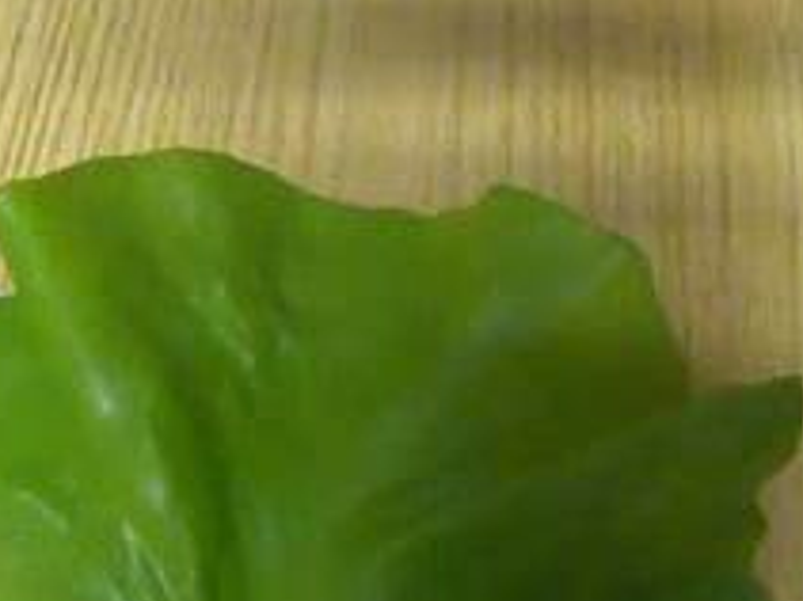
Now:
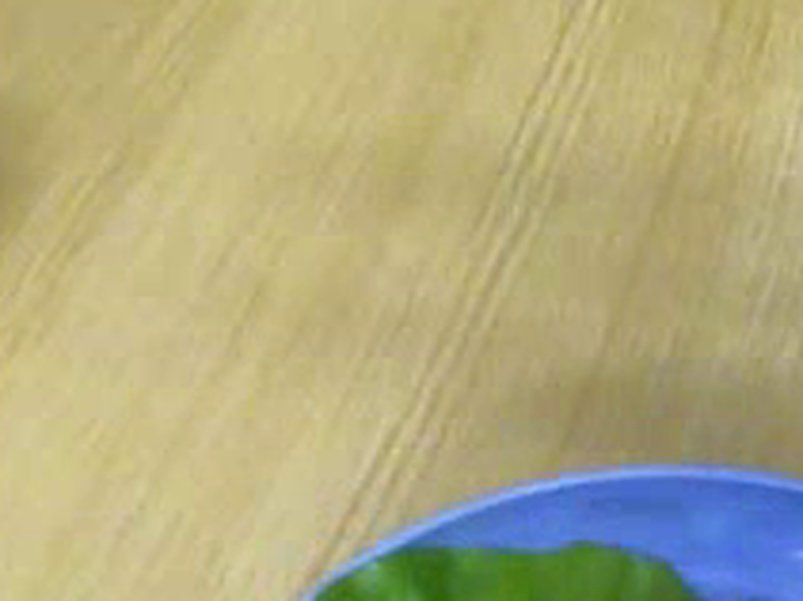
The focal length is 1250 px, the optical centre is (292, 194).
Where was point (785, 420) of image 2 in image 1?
out of view
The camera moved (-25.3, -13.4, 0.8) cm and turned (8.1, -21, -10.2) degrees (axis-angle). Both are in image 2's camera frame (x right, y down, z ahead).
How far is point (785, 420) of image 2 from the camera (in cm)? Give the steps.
Match in image 1: out of view, so can't triangulate
Estimated depth ≈ 29.1 cm
